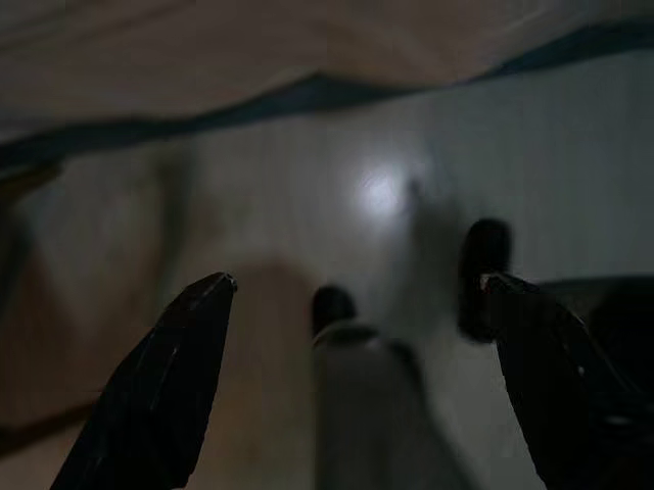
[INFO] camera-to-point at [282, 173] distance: 61.7 centimeters
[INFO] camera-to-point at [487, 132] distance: 63.1 centimeters
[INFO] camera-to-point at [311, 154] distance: 61.8 centimeters
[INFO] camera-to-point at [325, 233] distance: 62.8 centimeters
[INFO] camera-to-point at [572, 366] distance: 7.2 centimeters
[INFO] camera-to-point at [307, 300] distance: 63.0 centimeters
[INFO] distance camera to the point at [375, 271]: 63.6 centimeters
